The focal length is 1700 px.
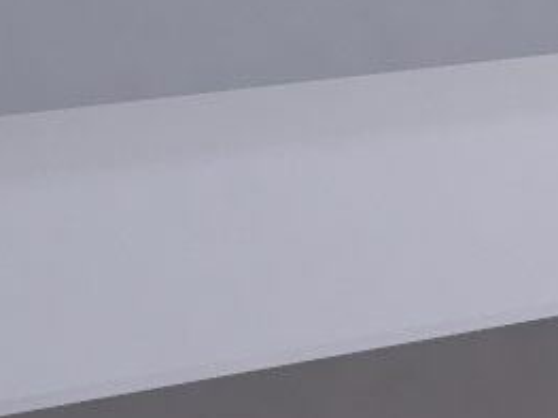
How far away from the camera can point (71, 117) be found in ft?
2.35

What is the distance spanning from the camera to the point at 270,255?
60.9 centimetres

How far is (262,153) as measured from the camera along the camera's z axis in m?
0.69

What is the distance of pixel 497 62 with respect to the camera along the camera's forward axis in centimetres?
77.2

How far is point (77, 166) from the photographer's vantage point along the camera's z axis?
0.67 meters

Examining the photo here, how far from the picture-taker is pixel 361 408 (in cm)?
33.6
